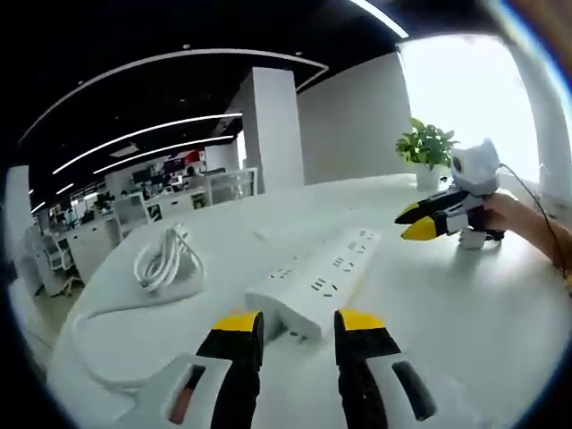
Compare the depth of the long white power strip seen at <315, 282> and the point at <404, 100>. Which is farther?

point at <404, 100>

Need the closer of the potted plant seen at <431, 150> and the point at <206, 143> to the camera.

potted plant seen at <431, 150>

Tell me the distance between the potted plant seen at <431, 150> and the point at <250, 204>. [cm] Round it. Number only.

87

The point at <325, 80> closer than the point at <366, 192>? (yes/no)

no

How far is the point at <311, 147> from me, looking through this camera? [cm] Round it. Number only.

346

What's the z-distance of the point at <372, 180> from the camera? [cm] Round it. Number only.

106

